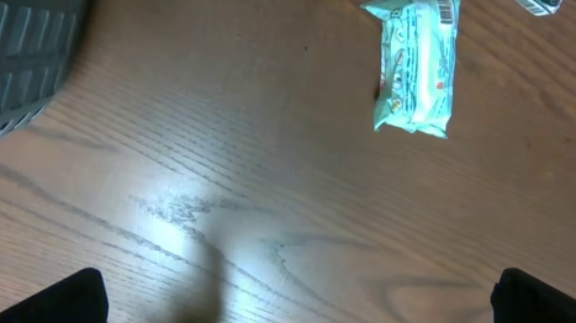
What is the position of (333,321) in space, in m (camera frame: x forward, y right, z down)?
(0.396, 0.045, 0.157)

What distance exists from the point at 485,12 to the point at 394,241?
0.713ft

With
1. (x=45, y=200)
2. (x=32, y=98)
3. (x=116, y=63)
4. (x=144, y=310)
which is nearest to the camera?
(x=32, y=98)

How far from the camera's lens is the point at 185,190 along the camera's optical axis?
0.355 metres

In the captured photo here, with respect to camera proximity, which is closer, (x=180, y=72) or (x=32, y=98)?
(x=32, y=98)

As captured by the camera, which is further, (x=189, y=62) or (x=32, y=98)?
(x=189, y=62)

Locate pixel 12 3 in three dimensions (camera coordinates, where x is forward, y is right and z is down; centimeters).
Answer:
(18.9, -13.0, -7.5)

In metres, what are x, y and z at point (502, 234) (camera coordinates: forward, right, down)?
(0.384, 0.208, 0.071)

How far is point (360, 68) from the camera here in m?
0.337

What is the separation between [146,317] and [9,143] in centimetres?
19.6

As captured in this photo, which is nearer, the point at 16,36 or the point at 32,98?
the point at 16,36

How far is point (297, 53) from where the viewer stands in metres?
0.331

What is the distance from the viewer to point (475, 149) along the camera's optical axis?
0.361 metres

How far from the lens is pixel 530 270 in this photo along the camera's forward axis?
39.5cm

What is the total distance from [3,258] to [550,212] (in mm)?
510

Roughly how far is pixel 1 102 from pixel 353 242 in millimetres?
289

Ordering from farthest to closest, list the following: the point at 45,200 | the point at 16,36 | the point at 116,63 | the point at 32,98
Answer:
the point at 45,200
the point at 116,63
the point at 32,98
the point at 16,36

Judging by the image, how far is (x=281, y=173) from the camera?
14.03 inches

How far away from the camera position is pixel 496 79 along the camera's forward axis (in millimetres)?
346

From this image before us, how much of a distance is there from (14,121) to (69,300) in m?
0.210

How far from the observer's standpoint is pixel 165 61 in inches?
12.89

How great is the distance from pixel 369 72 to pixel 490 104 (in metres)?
0.115

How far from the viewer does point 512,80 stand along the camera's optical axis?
1.138ft
